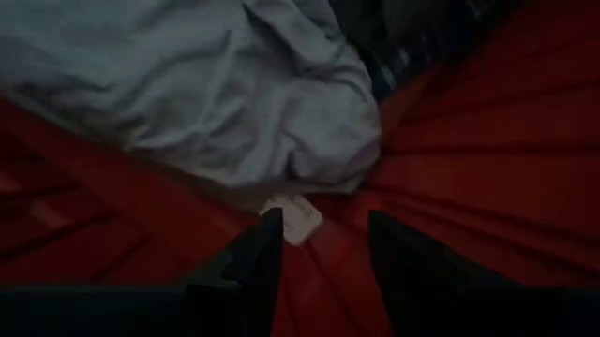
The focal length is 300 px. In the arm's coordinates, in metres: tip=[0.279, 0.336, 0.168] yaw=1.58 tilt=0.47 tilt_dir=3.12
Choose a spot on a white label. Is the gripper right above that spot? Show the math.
White label: at (301, 216)
Going straight down, the gripper lands at: (313, 215)
Error right in the image: about -0.009 m
Error up in the image: about -0.002 m
Image right, in the arm's axes = (cos(yaw), sin(yaw)) = (cos(1.58), sin(1.58)) = (-0.009, 1.000)
Image up, in the arm's axes = (-sin(yaw), cos(yaw)) = (-1.000, -0.009)
Move = error right * image right + error up * image up = -0.009 * (-0.009, 1.000) + (-0.002) * (-1.000, -0.009) = (0.002, -0.009) m
Goal = tip + move = (0.279, 0.336) + (0.002, -0.009) = (0.281, 0.327) m
Length of the move = sqrt(0.002^2 + (-0.009)^2) = 0.009 m
Lined up (within 0.02 m)? 0.009 < 0.02, so yes
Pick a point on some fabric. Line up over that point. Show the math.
Fabric: at (219, 85)
Going straight down, the gripper lands at: (313, 215)
Error right in the image: about -0.059 m
Error up in the image: about 0.080 m
Image right, in the arm's axes = (cos(yaw), sin(yaw)) = (cos(1.58), sin(1.58)) = (-0.009, 1.000)
Image up, in the arm's axes = (-sin(yaw), cos(yaw)) = (-1.000, -0.009)
Move = error right * image right + error up * image up = -0.059 * (-0.009, 1.000) + 0.080 * (-1.000, -0.009) = (-0.079, -0.060) m
Goal = tip + move = (0.279, 0.336) + (-0.079, -0.060) = (0.200, 0.276) m
Length of the move = sqrt((-0.079)^2 + (-0.060)^2) = 0.099 m
Lined up before the move (within 0.02 m)? 0.099 >= 0.02, so no
